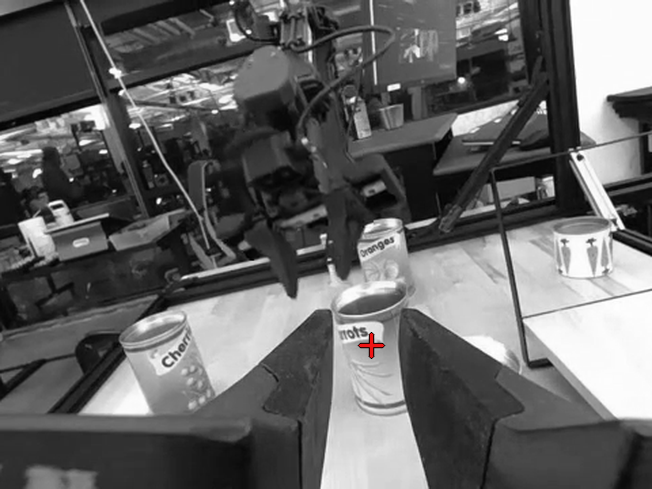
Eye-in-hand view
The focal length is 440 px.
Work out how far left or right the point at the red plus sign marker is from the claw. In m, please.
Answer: 0.027 right
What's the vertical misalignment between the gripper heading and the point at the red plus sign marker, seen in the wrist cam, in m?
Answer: 0.135 down
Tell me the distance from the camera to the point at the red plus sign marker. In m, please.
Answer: 0.347
